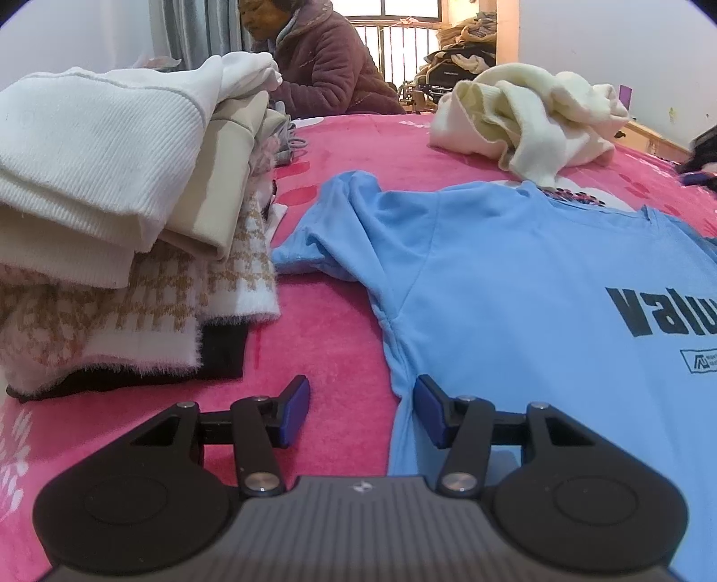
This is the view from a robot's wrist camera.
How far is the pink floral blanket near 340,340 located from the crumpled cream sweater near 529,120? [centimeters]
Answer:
37.6 cm
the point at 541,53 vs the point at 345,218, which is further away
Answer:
The point at 541,53
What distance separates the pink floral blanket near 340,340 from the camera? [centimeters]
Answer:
18.4 cm
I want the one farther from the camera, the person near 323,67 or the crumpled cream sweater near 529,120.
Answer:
The person
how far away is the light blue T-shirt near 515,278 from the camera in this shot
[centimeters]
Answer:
21.0 cm
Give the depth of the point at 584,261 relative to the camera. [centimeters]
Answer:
22.5 cm
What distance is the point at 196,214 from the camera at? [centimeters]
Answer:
13.2 cm
